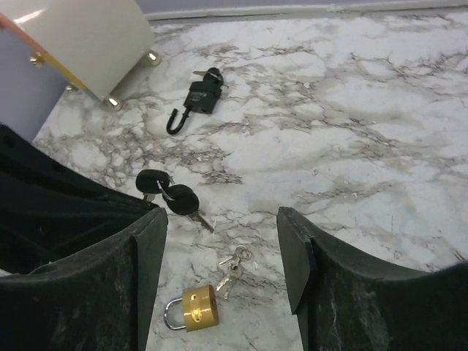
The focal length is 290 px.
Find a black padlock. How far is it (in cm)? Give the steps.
Pixel: (198, 98)
Opposite edges: (186, 97), (212, 111)
Apparent span = √((212 - 186)² + (111 - 97)²) = 30 px
Real span ≈ 5.3 cm
Depth = focal length × real span / apparent span = 290 × 5.3 / 30 = 51.2 cm
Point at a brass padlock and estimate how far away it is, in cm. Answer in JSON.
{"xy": [198, 307], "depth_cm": 35.1}
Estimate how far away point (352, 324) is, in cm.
6.3
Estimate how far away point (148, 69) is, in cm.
61.3
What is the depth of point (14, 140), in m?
0.178
